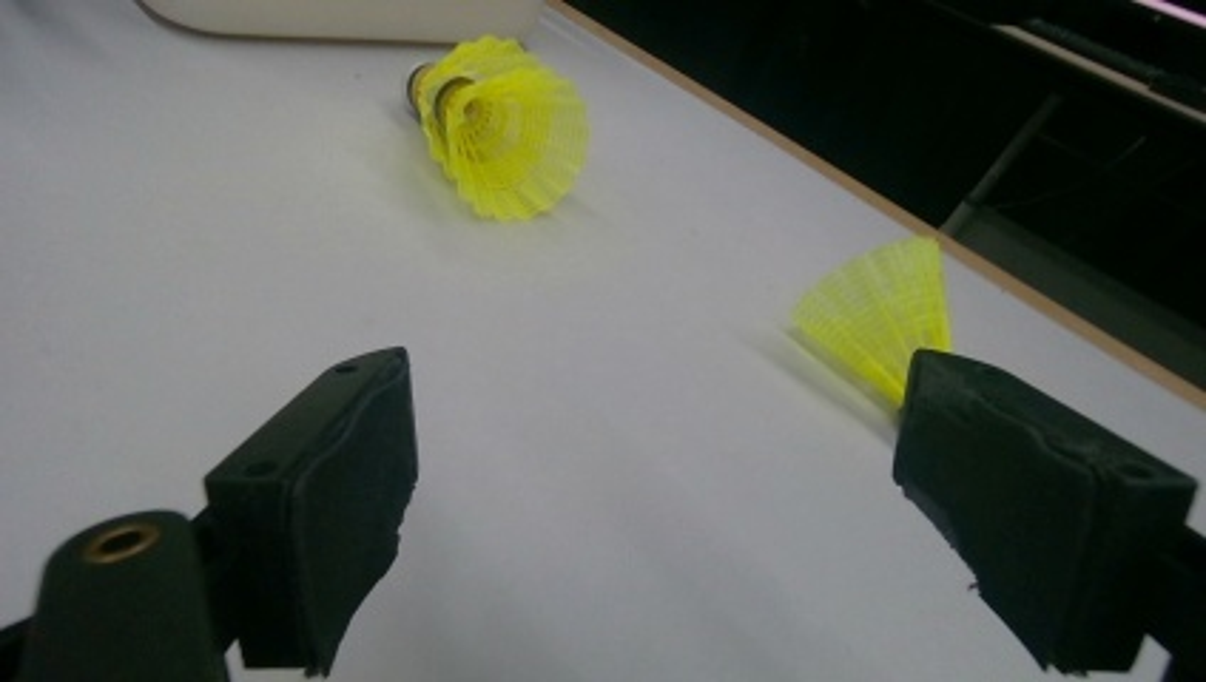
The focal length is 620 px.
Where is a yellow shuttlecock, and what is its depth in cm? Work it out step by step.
Location: (499, 109)
Opposite edges: (461, 47), (551, 205)
Span in the image = sqrt((551 - 461)^2 + (205 - 47)^2) = 182 px
True span: about 7.9 cm
Depth = focal length * true span / span in the image = 620 * 7.9 / 182 = 26.9 cm
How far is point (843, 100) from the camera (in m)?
1.525
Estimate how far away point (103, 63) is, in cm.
26.5
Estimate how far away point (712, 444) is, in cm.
21.0
